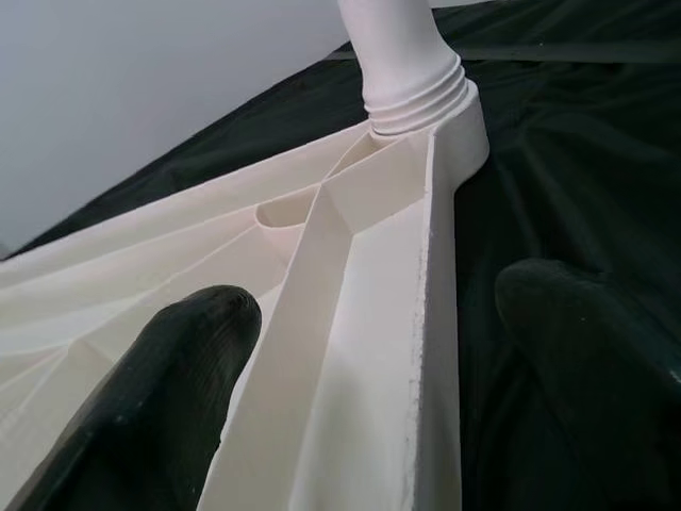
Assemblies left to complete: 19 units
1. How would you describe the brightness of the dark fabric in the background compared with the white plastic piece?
The fabric is very dark and shows little detail, whereas the white plastic is clearly lit.
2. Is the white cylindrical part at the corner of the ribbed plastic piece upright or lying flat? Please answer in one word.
Upright
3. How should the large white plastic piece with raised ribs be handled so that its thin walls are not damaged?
It should be gripped firmly but gently, without bending its thin walls.
4. How far from the camera would you say the corner leg socket at (465,137) is, in cm? Just the number.
21.6
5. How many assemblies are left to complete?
There are 19 units left to complete.
